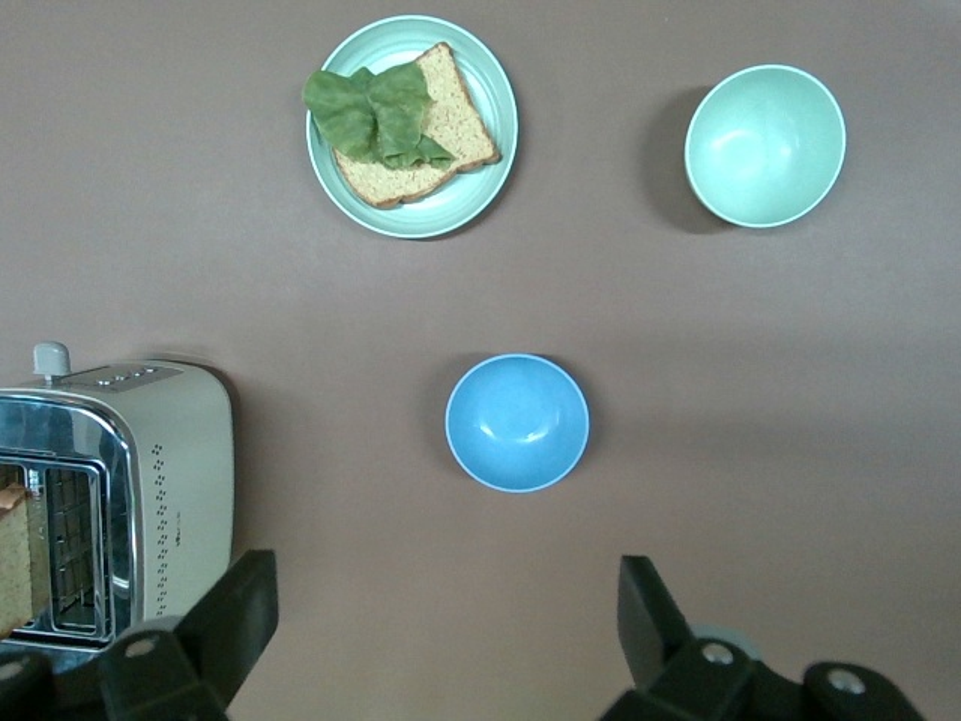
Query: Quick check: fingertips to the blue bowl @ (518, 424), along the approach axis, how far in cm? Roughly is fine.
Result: 43
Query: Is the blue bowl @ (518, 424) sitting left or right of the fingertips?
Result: right
